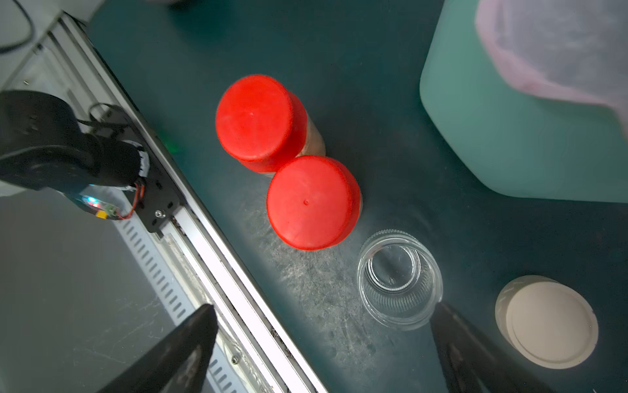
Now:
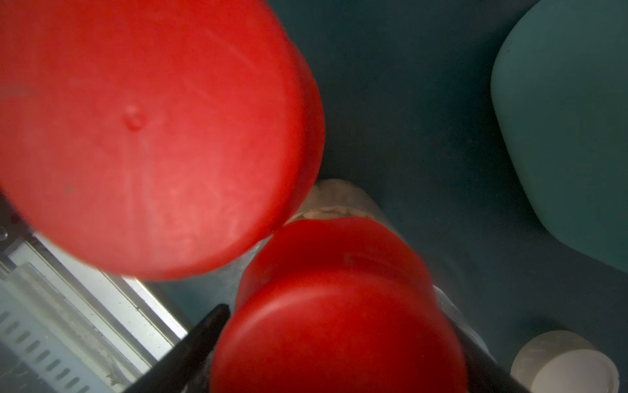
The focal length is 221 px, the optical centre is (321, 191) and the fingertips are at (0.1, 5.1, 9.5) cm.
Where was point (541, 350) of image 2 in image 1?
[511, 288]
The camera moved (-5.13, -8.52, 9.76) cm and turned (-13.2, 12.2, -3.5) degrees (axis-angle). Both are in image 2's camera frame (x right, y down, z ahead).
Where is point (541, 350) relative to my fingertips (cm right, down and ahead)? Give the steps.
In image 1: (511, 288)
Lens distortion: small
Corrected for the turn = (511, 288) rotated by (13.2, -12.2, 3.5) degrees = (428, 231)
Disparity in y = 231 − 350 = -119 px
Pixels from centre = 231 − 191 = 40 px
Depth = (focal length × move down − pixels from centre × move ahead) ÷ disparity = (221 × (-8.52) − 40 × 9.76) ÷ (-119) = (-1882.92 − 390.4) ÷ (-119) = -2273.32 ÷ (-119) = 19.1 cm
Right of the camera ≈ 19.0 cm
Down from the camera ≈ 12.9 cm
Offset = (right, down, depth) − fingertips = (19.0, 12.9, 19.1) − (0.1, 5.1, 9.5) = (18.9, 7.8, 9.6) cm
If I closed now, would that point be between the fingertips? no
